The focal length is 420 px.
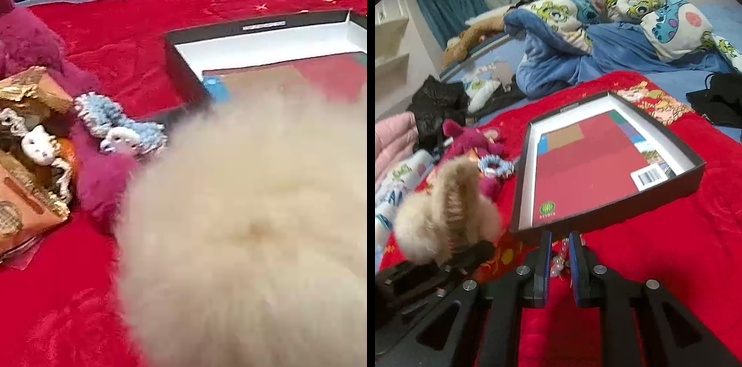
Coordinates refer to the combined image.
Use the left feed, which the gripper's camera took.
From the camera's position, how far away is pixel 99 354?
6.85 inches

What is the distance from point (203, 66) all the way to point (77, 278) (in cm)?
23.3

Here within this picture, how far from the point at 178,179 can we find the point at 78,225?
0.192 metres

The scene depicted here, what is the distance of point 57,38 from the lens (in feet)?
0.986

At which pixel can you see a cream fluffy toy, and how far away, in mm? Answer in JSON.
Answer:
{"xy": [280, 262], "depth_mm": 51}

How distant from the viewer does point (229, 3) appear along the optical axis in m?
0.578

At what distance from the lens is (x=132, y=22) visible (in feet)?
1.780

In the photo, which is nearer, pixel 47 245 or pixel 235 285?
pixel 235 285

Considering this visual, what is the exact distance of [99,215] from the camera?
222mm

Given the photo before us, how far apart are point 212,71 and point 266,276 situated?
333 mm

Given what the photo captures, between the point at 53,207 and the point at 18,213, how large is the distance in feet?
0.079

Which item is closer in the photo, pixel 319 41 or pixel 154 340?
pixel 154 340

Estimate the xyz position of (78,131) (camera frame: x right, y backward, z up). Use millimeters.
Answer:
(-68, -260, 32)

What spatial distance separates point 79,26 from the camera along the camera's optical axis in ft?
1.847

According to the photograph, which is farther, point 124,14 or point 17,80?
point 124,14

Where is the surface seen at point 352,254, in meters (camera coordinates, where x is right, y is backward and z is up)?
(0.022, -0.050, -0.009)

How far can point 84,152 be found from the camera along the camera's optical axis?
9.72 inches

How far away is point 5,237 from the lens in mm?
217
